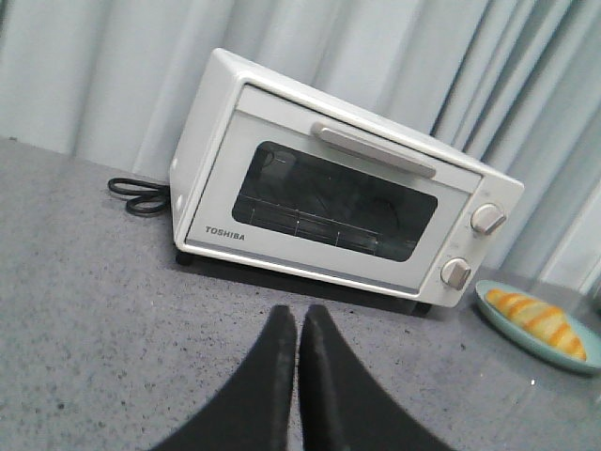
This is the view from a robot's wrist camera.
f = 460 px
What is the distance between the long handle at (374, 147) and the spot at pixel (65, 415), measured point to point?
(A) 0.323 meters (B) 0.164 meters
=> (A) 0.323 meters
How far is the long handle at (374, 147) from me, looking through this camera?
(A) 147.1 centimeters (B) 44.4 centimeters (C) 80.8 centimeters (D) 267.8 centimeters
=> (B) 44.4 centimeters
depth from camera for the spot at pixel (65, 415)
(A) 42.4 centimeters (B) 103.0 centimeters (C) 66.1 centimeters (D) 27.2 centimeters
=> (D) 27.2 centimeters
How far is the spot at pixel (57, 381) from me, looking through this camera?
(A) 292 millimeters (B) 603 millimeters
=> (A) 292 millimeters
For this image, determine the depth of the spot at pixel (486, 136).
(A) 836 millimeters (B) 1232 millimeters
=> (A) 836 millimeters
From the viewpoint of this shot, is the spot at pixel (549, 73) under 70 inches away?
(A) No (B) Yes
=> (B) Yes
